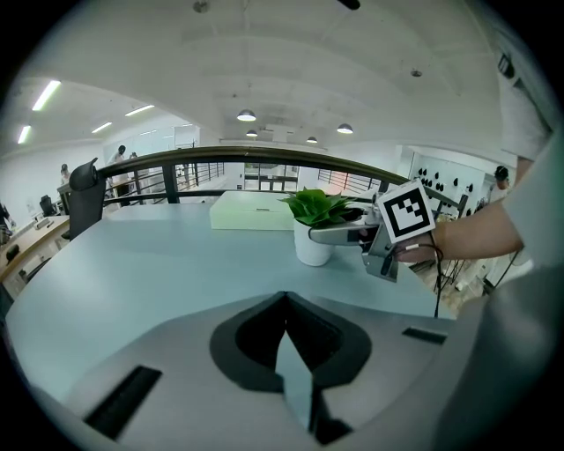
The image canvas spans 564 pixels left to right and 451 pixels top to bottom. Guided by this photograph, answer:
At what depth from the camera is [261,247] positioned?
1.054 ft

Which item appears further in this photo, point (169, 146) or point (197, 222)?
point (169, 146)

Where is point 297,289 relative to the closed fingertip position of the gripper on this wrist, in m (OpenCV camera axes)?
(0.019, 0.056, 0.108)

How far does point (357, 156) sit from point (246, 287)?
616.0cm

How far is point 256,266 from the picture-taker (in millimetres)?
261

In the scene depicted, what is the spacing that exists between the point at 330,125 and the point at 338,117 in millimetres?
829

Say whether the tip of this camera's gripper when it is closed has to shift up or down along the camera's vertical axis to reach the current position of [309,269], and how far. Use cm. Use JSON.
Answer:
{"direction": "down", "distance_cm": 3.4}

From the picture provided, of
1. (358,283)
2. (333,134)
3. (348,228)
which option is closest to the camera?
(348,228)

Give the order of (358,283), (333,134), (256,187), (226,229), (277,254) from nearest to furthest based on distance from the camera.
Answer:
(358,283) → (277,254) → (226,229) → (333,134) → (256,187)

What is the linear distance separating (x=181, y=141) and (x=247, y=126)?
314.2 cm

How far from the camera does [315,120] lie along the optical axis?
15.924 ft

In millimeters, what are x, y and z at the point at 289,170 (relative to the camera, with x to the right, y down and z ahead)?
(438, -3205, 7202)

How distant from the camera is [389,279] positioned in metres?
0.181

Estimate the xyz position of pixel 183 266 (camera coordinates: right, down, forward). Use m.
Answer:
(-0.201, 0.082, 0.231)

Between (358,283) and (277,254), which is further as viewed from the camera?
(277,254)

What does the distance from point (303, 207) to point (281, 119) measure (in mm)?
6893

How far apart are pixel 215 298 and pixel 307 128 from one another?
7.322 metres

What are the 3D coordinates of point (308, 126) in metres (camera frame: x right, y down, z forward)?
(1.294, -4.807, 5.409)

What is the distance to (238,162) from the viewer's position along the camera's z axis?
0.603 m

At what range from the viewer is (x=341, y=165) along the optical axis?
2.238 feet

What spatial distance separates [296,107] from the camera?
13.236 ft

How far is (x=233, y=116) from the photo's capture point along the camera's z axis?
15.698 ft

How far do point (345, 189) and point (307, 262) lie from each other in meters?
5.985

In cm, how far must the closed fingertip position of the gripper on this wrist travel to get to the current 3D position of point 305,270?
15.9

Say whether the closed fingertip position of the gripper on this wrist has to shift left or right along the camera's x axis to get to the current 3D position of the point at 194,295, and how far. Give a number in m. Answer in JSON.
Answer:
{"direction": "left", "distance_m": 0.151}

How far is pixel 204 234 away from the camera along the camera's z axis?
1.129 ft

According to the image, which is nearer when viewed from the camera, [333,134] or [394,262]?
[394,262]
